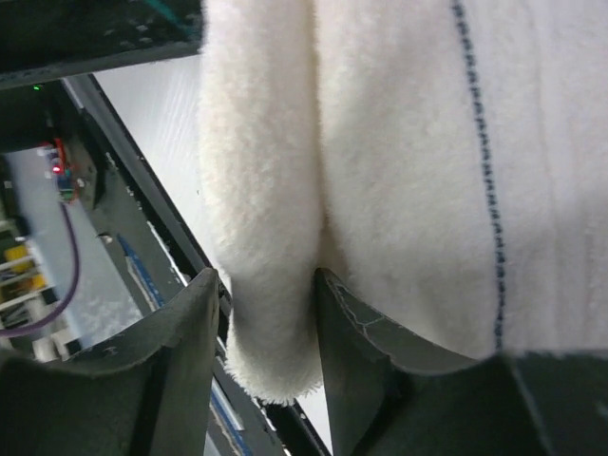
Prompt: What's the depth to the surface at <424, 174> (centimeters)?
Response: around 13.0 cm

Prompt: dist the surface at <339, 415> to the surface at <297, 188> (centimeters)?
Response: around 6.5 cm

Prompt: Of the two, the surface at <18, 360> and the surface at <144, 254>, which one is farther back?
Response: the surface at <144, 254>

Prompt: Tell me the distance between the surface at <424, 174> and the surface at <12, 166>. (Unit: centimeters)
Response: around 69.4 cm

